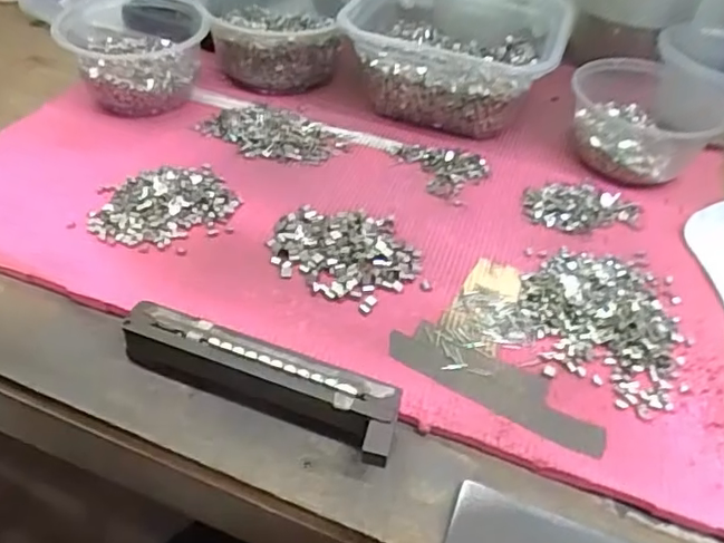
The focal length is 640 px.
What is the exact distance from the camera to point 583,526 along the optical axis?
0.302 m

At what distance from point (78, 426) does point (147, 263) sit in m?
0.107

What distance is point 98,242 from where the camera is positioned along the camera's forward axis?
40.7 centimetres

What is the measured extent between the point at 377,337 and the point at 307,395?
6.5 cm

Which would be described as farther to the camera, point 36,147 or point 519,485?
point 36,147

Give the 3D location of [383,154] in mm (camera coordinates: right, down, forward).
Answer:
(16, -90, 494)

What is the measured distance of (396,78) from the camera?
0.503 m

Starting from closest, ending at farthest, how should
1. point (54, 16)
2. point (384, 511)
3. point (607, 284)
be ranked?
point (384, 511), point (607, 284), point (54, 16)

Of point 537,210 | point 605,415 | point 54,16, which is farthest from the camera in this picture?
point 54,16

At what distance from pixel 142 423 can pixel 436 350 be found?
161mm

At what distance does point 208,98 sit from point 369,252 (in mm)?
226

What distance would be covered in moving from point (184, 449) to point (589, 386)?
216mm

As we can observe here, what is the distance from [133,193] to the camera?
0.430 m

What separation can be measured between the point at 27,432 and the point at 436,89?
0.367 metres

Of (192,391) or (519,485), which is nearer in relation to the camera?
(519,485)

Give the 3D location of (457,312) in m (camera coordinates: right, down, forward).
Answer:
(0.058, 0.025, 0.385)

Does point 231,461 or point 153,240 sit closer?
point 231,461

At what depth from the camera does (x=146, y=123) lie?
0.510 meters

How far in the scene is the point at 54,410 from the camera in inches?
13.50

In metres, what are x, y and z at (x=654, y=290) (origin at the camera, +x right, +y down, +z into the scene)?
(0.185, 0.012, 0.405)

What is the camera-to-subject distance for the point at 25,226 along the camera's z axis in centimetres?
40.6

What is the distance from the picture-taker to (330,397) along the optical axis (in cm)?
31.4

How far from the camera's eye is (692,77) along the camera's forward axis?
524 mm
